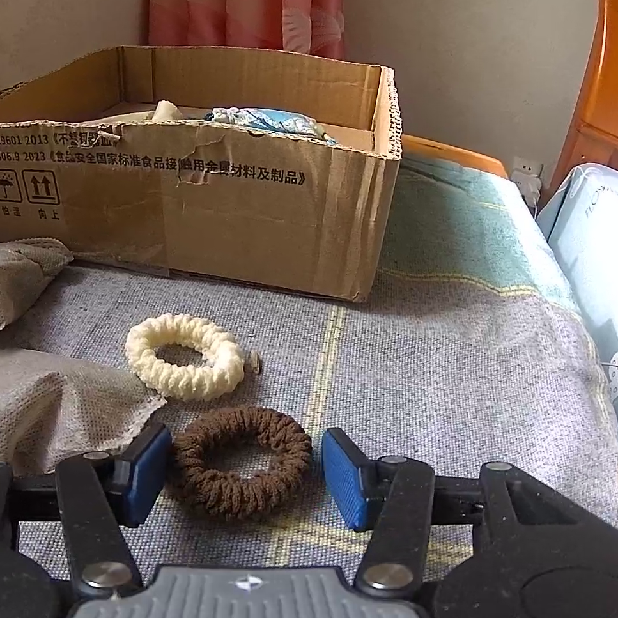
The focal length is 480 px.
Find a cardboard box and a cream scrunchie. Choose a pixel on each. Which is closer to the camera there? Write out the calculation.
Cardboard box: at (25, 160), depth ~ 20.4 cm
Cream scrunchie: at (216, 379), depth ~ 17.3 cm
Compare the depths: 17.3 < 20.4
Answer: cream scrunchie
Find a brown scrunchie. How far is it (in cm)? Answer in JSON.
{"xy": [227, 495], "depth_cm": 13.5}
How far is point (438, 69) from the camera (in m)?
0.985
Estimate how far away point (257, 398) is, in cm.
18.6
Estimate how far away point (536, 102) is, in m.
0.947
